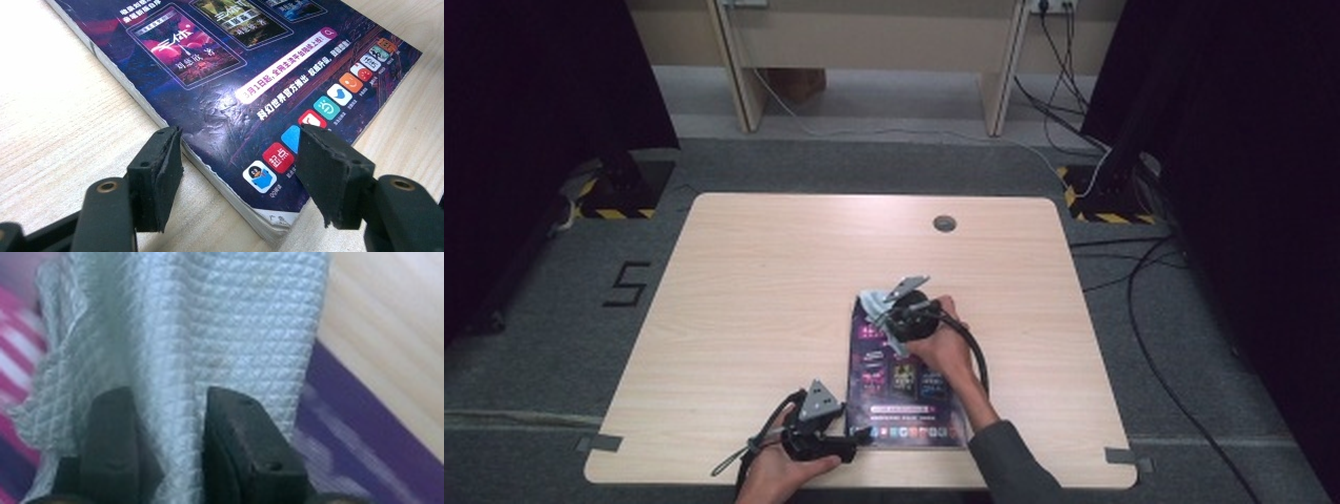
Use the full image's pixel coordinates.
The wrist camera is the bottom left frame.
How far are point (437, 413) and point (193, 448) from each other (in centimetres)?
9.2

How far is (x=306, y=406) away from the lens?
0.141 meters

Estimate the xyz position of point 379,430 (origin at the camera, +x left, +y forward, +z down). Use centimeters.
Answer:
(-4.1, 14.6, 1.4)

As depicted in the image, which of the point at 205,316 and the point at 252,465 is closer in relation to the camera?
the point at 252,465

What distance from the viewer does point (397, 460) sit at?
0.471ft

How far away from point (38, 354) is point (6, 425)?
0.017 metres

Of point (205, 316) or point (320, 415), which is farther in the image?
point (320, 415)

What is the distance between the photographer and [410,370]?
15.7 centimetres

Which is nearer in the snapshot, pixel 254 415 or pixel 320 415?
pixel 254 415

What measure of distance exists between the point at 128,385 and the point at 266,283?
47mm

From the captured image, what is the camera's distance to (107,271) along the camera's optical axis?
10.5cm

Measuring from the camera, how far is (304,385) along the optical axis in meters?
0.143

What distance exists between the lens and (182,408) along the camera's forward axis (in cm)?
8.9

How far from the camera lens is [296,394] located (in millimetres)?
124

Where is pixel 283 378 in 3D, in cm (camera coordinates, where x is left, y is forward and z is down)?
(-1.3, 11.8, 0.0)

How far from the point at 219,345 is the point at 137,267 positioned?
25mm

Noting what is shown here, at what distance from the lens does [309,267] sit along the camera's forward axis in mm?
133
